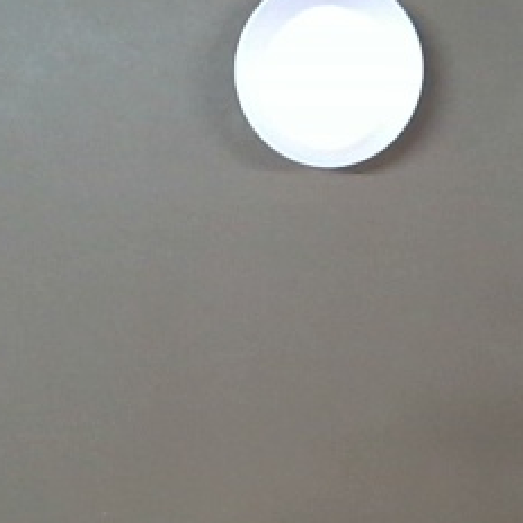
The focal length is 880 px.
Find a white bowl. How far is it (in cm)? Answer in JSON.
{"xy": [328, 50], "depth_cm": 59.1}
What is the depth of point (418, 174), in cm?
60.9
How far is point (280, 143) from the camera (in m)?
0.592
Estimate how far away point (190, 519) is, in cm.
67.0
